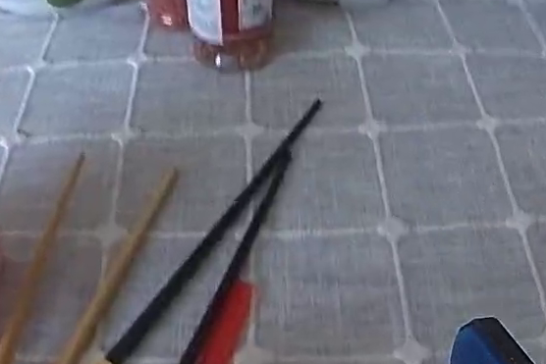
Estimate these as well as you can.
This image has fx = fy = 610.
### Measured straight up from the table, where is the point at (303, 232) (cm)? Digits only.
0.0

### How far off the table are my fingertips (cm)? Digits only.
13.0

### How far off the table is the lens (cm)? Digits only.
25.0

